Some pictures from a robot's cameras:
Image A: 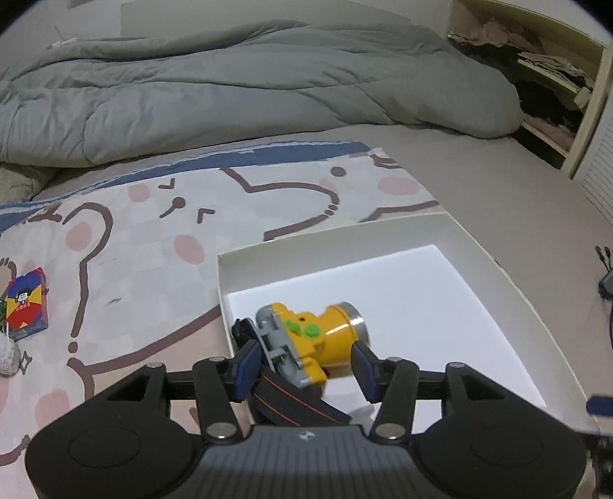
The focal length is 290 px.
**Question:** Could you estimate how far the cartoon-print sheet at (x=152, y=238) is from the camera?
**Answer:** 30.1 centimeters

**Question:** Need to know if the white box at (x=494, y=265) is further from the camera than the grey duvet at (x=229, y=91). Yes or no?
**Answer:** No

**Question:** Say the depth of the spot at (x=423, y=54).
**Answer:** 74.4 centimeters

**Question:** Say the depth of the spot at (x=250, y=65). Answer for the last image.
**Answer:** 48.7 centimeters

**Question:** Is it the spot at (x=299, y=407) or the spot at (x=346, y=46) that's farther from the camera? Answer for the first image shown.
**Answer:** The spot at (x=346, y=46)

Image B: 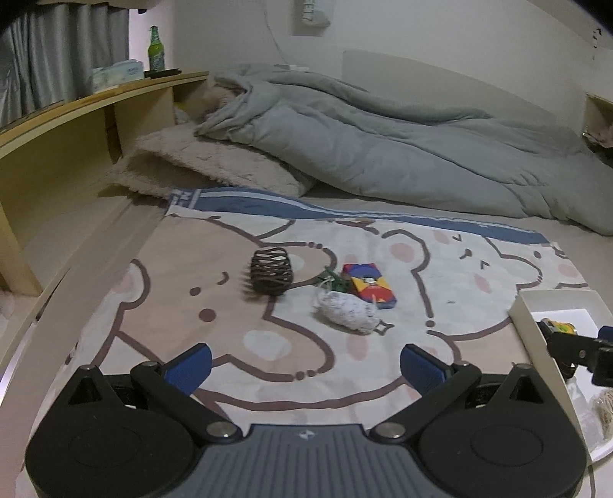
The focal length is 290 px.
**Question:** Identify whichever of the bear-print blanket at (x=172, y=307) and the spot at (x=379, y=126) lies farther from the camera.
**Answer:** The spot at (x=379, y=126)

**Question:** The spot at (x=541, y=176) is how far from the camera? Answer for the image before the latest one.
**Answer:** 65.0 centimeters

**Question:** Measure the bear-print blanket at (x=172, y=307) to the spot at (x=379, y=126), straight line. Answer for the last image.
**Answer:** 72.5 centimeters

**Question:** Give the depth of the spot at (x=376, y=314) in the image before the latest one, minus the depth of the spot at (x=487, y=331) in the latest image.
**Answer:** -11.2 centimeters

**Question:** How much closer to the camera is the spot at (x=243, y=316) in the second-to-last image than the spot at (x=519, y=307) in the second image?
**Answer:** 12.5 centimeters

